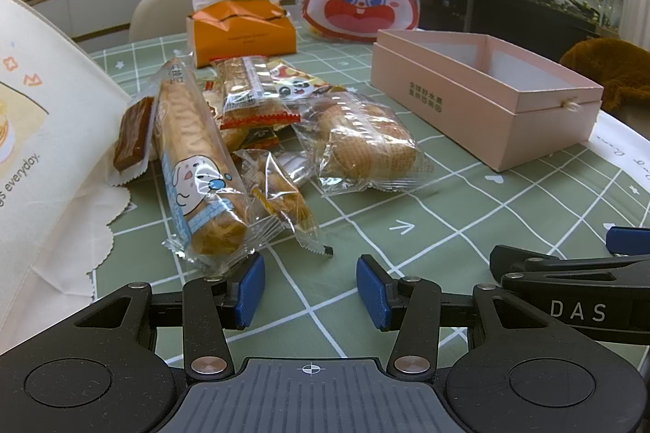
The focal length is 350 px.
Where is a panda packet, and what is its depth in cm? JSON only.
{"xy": [269, 182], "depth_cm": 17.8}
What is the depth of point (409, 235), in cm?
19.3
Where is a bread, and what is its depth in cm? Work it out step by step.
Position in the image: (184, 134)
Endpoints: (166, 182), (225, 154)
Span in the image = √((225 − 166)² + (182 − 154)²) = 65 px
Physical span ≈ 3.5 cm
Distance = focal length × physical span ÷ span in the image = 350 × 3.5 ÷ 65 = 18.8 cm
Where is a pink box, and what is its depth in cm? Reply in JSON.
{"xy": [507, 103], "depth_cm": 22.3}
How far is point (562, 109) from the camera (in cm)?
24.4
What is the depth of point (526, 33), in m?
1.72
